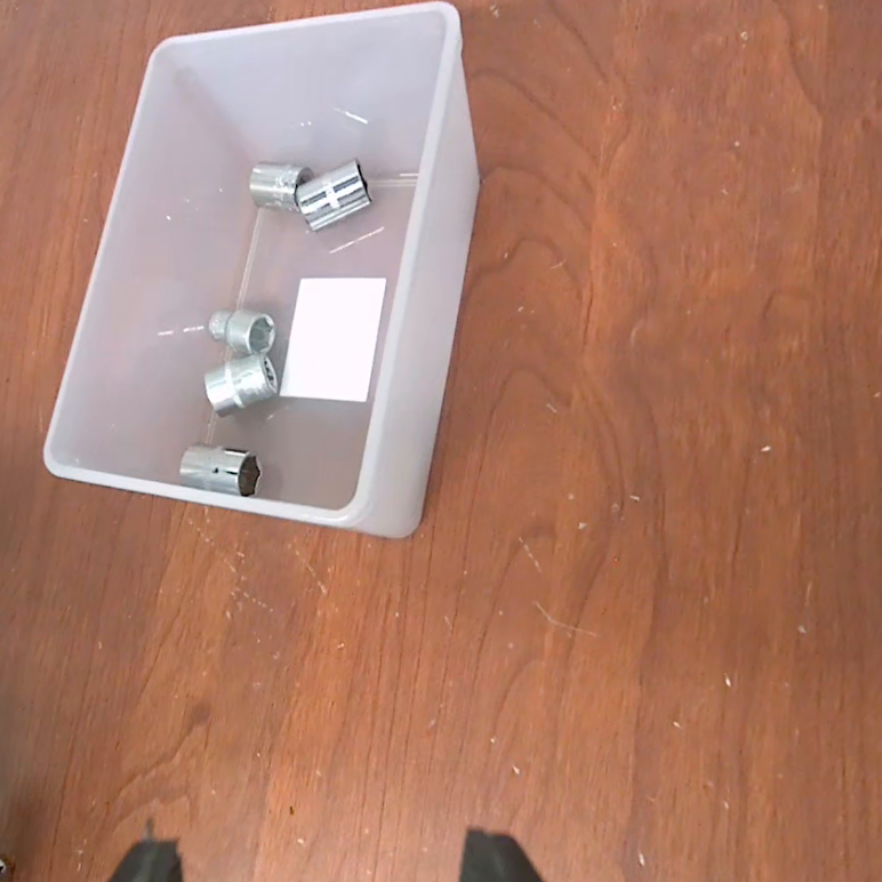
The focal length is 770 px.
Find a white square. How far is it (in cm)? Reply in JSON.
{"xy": [336, 305], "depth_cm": 29.3}
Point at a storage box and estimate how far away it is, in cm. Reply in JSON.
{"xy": [321, 91], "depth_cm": 26.7}
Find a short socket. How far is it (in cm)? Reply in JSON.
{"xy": [245, 382], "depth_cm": 28.5}
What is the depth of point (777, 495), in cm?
22.2
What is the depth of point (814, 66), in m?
0.248
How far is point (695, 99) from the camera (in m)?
0.262
